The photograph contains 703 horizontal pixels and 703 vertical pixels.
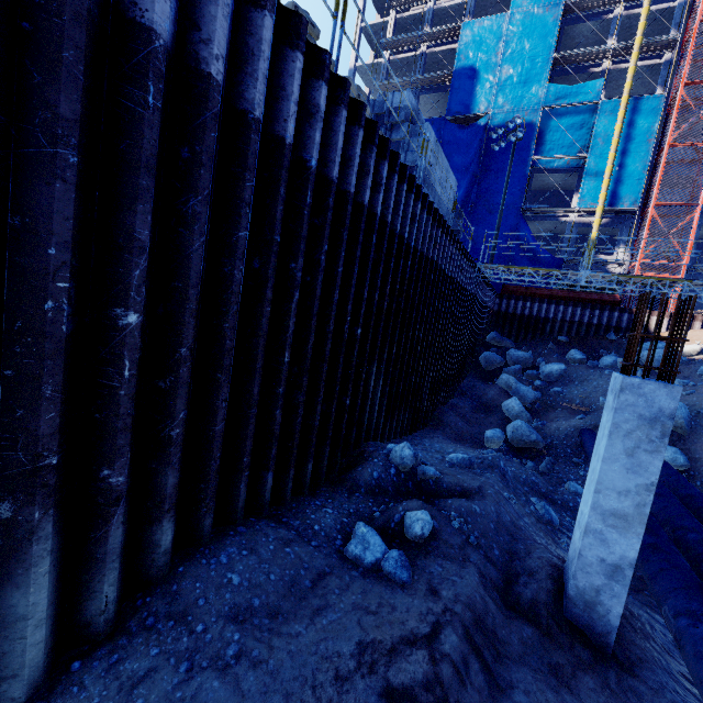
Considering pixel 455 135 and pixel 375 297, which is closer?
pixel 375 297

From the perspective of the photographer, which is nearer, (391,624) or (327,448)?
(391,624)

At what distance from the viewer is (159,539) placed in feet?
10.9

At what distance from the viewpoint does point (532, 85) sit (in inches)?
1147

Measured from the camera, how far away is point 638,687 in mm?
4527

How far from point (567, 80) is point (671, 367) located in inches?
1492

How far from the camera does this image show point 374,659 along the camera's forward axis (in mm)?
3266

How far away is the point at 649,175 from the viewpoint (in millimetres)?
27344

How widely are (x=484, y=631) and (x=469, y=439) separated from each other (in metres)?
9.20

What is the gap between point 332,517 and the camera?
16.9 feet

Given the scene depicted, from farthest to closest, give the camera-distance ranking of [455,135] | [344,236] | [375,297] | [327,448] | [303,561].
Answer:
[455,135], [375,297], [327,448], [344,236], [303,561]

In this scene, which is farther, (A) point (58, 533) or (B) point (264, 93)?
(B) point (264, 93)

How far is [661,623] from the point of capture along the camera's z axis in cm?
646

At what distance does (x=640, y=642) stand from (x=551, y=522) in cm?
309

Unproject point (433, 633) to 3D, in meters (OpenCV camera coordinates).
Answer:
(0.85, 2.93, 3.65)

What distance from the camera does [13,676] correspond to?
2.48 m

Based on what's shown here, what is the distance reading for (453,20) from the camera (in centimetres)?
3550

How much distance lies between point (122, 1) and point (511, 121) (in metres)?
27.5

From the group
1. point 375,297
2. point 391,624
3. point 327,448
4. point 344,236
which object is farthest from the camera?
point 375,297

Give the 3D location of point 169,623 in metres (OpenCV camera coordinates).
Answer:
(-1.63, 2.43, 3.15)

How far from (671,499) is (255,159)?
35.7 ft

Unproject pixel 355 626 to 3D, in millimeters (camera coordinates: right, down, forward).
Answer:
(39, 2795, 3570)

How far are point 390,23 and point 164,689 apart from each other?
1951 inches
